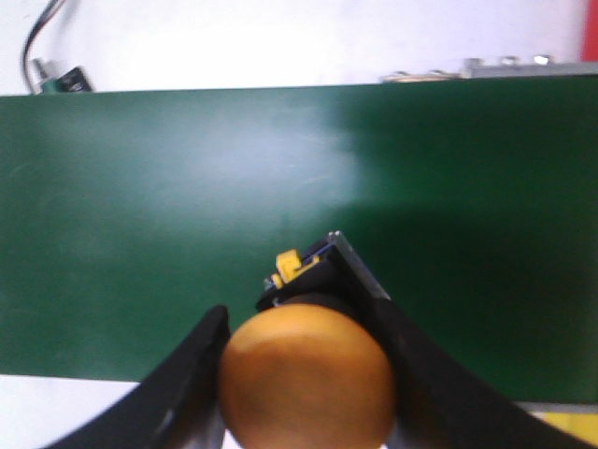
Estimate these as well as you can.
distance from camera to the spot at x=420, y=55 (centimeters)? 25.3 cm.
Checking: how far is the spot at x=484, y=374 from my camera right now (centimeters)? 20.2 cm.
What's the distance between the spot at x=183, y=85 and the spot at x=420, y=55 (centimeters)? 13.9 cm.
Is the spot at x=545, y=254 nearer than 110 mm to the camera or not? No.
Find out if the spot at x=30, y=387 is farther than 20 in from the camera No.
